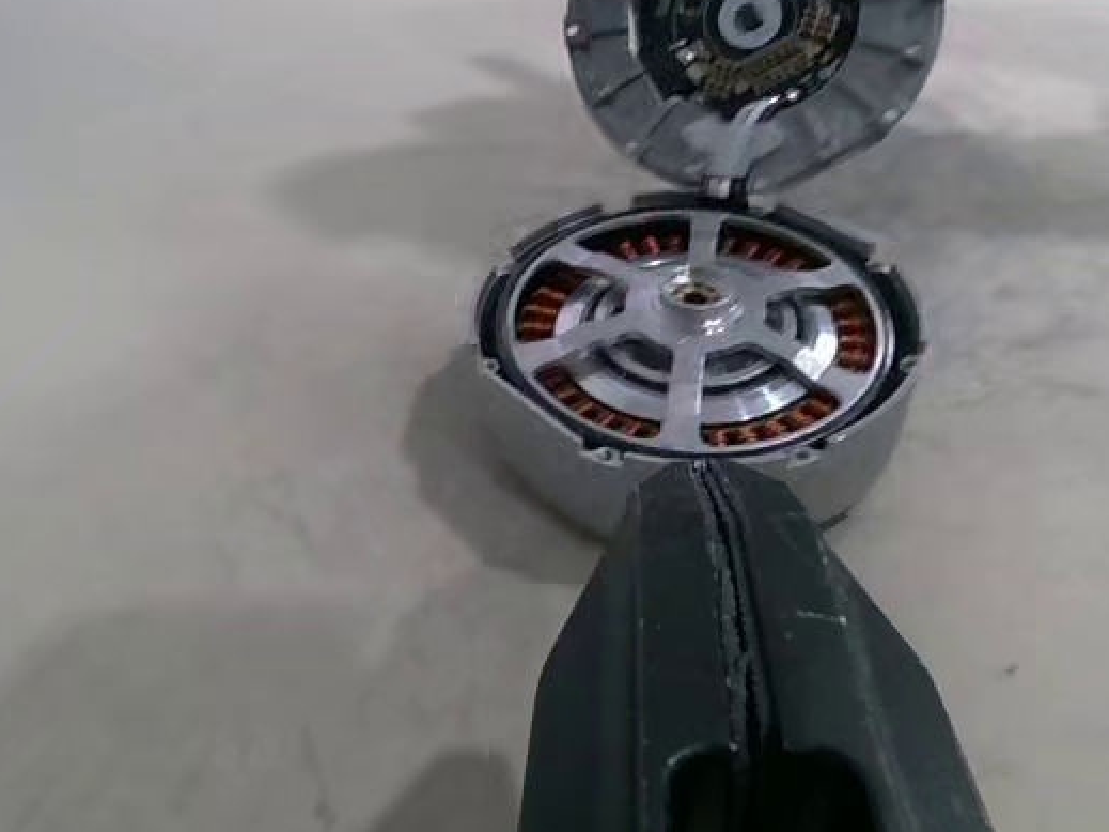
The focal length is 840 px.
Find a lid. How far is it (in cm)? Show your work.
Position in the image: (714, 7)
Edges: (569, 43), (936, 43)
Apparent size = 936 - 569 = 367 px
Real size ≈ 8.6 cm
Depth = focal length · real size / apparent size = 840 · 8.6 / 367 = 19.7 cm
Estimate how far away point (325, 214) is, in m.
0.252
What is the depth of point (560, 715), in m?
0.066
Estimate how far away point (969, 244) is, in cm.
23.7
